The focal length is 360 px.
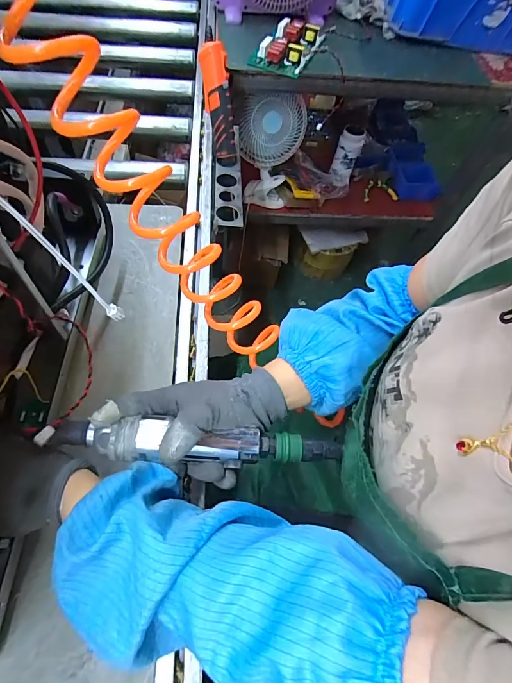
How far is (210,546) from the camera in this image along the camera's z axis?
255mm

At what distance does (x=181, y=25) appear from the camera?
85.1cm

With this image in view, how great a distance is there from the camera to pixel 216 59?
0.566m

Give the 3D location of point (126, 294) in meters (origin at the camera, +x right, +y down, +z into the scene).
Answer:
(-0.186, -0.068, 0.489)

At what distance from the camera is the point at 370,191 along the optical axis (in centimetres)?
119.5

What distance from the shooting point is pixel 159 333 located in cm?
47.0

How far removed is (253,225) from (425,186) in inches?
22.14

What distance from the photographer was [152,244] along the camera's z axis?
1.740 ft

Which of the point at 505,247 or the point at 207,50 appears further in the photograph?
the point at 207,50

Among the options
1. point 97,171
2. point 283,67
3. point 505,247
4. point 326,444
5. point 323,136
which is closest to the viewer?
point 505,247

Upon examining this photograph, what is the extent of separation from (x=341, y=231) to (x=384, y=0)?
2.004ft

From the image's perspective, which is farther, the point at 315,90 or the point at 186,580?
the point at 315,90

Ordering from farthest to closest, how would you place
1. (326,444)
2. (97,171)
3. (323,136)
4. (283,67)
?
1. (323,136)
2. (283,67)
3. (326,444)
4. (97,171)

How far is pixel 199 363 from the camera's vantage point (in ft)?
1.497

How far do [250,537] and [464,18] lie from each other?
1151 mm

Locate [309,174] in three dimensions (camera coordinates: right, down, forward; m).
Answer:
(0.158, -0.517, 1.084)

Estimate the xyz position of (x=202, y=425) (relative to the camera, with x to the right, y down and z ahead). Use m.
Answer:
(-0.047, 0.068, 0.296)

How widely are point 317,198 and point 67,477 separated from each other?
101.4 cm

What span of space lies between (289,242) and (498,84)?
0.659 metres

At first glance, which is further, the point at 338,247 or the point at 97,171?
the point at 338,247

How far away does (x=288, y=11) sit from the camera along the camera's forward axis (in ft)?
2.632

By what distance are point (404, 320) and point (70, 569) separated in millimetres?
341

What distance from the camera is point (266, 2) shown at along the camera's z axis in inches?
30.67
